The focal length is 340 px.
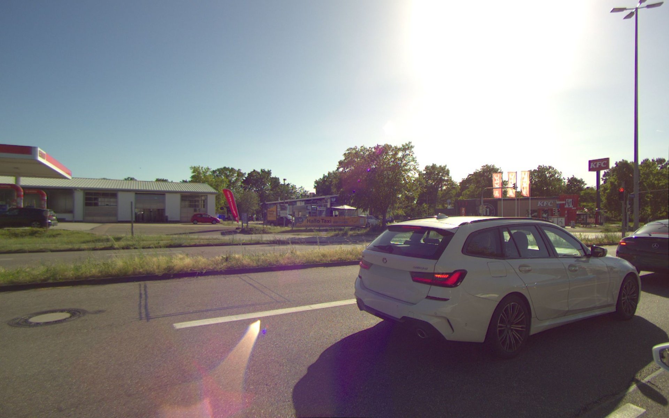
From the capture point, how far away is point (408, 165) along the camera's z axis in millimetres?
32759

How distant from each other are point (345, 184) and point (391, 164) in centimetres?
452

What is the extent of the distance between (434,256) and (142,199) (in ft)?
182

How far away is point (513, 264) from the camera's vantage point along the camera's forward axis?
147 inches

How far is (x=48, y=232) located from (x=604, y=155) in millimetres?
97956

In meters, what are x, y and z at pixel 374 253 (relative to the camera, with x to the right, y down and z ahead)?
(0.43, 0.47, 4.01)

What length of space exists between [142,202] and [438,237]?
55.3 metres

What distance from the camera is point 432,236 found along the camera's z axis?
11.6ft

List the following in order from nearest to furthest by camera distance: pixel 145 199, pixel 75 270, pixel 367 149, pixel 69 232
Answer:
pixel 75 270 < pixel 69 232 < pixel 367 149 < pixel 145 199

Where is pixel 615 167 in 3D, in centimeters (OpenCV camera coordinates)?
(4798, -736, 5906)

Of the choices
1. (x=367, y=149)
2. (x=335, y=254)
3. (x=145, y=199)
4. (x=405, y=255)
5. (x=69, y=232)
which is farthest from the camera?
(x=145, y=199)

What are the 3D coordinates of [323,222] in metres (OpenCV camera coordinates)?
(-1.44, 1.13, 35.46)

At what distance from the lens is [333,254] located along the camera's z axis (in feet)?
33.7

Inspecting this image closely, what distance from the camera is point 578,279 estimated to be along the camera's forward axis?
4292 mm

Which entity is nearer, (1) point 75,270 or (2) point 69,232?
(1) point 75,270

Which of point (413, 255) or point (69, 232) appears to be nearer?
point (413, 255)

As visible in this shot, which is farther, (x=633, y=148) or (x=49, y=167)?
(x=49, y=167)

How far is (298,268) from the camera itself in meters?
8.89

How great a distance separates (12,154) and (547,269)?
3442 cm

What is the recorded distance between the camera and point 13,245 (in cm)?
1602

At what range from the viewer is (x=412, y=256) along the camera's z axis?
3.49m

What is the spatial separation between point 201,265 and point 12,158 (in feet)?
99.5

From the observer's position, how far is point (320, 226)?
1377 inches
